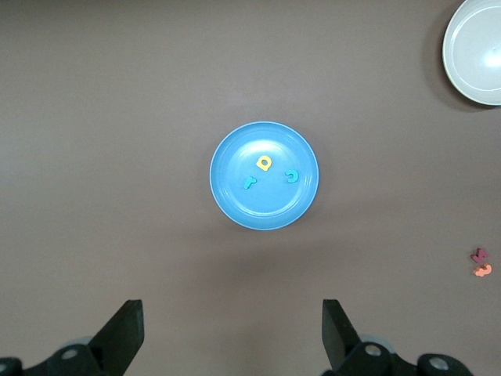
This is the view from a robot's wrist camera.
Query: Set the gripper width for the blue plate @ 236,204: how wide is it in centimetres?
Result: 19.8
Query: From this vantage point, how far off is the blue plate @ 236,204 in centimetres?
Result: 57.2
